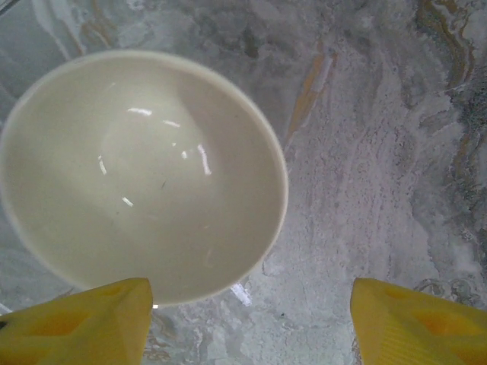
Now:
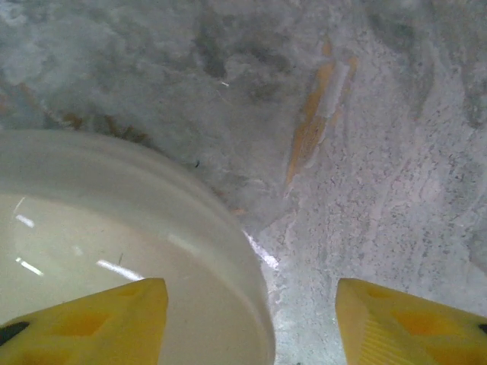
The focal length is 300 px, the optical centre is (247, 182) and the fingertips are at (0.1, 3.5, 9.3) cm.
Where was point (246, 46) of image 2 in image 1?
[272, 40]
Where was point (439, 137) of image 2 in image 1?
[387, 113]
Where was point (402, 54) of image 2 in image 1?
[364, 55]
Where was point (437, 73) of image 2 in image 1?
[384, 69]
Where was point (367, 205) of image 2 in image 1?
[341, 161]
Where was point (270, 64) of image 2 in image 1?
[285, 52]
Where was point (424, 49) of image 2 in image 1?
[376, 53]
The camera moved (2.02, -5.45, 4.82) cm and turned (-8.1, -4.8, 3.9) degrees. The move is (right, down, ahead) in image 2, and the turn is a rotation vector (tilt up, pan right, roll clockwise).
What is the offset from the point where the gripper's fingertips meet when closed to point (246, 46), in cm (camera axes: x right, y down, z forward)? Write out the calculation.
Match in image 1: (272, 40)
Lens distortion: small
With the camera's turn undone = (272, 40) rotated by (8.1, 4.8, -3.9) degrees = (289, -20)
Parallax in y = -20 - 46 = -66 px
Pixels from centre = -20 - 182 = -202 px
Depth = (focal length * move down - pixels from centre * move ahead) / parallax = (300 * (-5.45) - (-202) * 4.82) / (-66) = (-1635 - (-973.64)) / (-66) = -661.36 / (-66) = 10.0 cm
Right of the camera = (x - centre x) * depth / focal length = (246 - 247) * 10.0 / 300 = 0.0 cm
Down from the camera = (y - centre y) * depth / focal length = (46 - 182) * 10.0 / 300 = -4.5 cm
Offset = (right, down, depth) - fingertips = (0.0, -4.5, 10.0) - (0.1, 3.5, 9.3) = (-0.1, -8.0, 0.7) cm
Between the fingers? no
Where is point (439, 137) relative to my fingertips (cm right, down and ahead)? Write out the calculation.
Match in image 1: (387, 113)
Lens distortion: small
With the camera's turn undone = (387, 113) rotated by (8.1, 4.8, -3.9) degrees = (420, 51)
Parallax in y = 51 - 137 = -86 px
Pixels from centre = 51 - 182 = -131 px
Depth = (focal length * move down - pixels from centre * move ahead) / parallax = (300 * (-5.45) - (-131) * 4.82) / (-86) = (-1635 - (-631.42)) / (-86) = -1003.58 / (-86) = 11.7 cm
Right of the camera = (x - centre x) * depth / focal length = (439 - 247) * 11.7 / 300 = 7.5 cm
Down from the camera = (y - centre y) * depth / focal length = (137 - 182) * 11.7 / 300 = -1.8 cm
Offset = (right, down, depth) - fingertips = (7.5, -1.8, 11.7) - (0.1, 3.5, 9.3) = (7.4, -5.3, 2.4) cm
Between the fingers? no
